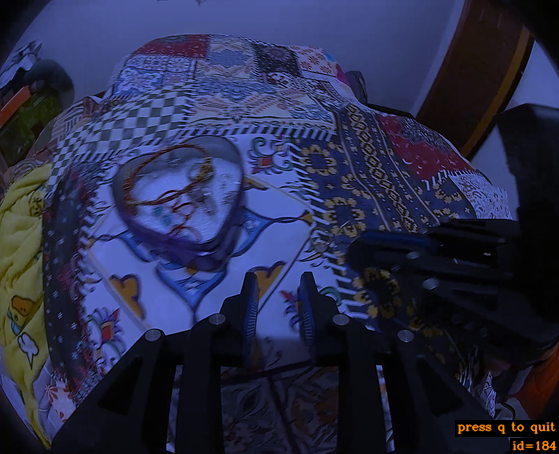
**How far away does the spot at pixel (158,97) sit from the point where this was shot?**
19.5 cm

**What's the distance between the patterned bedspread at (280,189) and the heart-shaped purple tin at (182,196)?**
8.1 cm

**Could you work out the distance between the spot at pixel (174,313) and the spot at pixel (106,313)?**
5.5 cm

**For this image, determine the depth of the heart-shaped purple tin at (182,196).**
12.9 cm

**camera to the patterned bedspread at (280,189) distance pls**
17.7 cm

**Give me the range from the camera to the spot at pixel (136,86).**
32.0 cm

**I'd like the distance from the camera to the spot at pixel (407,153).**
24.3 cm

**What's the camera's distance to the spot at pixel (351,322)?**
7.4 cm

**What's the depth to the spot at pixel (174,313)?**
10.2 cm

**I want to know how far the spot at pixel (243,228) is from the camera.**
15.0 cm

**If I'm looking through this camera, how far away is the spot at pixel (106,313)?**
9.6 cm

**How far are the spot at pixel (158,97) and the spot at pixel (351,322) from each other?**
28.7 cm

